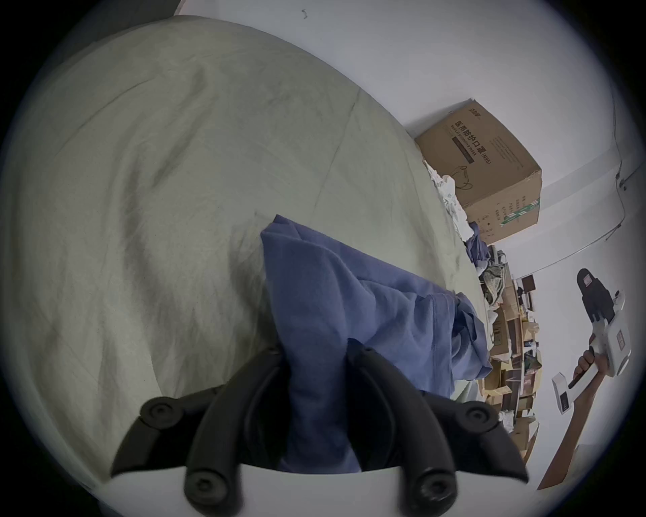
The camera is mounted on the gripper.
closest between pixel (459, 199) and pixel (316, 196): pixel (316, 196)
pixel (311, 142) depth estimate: 20.0 centimetres
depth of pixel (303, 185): 16.6 centimetres
